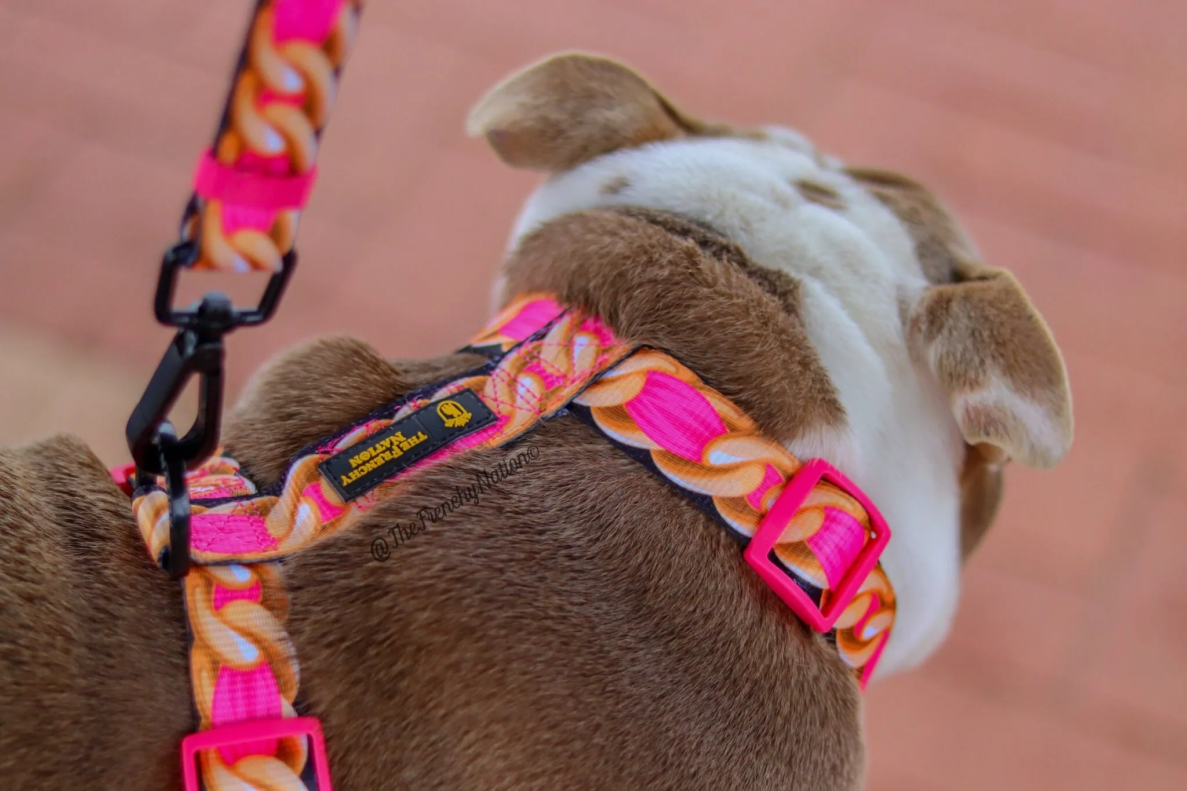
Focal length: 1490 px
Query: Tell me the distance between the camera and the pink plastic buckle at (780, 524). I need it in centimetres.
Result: roughly 34.7 centimeters
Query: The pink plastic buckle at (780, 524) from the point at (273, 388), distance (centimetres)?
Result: roughly 12.8 centimeters
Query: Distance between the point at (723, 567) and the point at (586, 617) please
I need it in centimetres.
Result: roughly 3.5 centimeters
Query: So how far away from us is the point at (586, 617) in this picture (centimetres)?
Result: roughly 33.5 centimeters
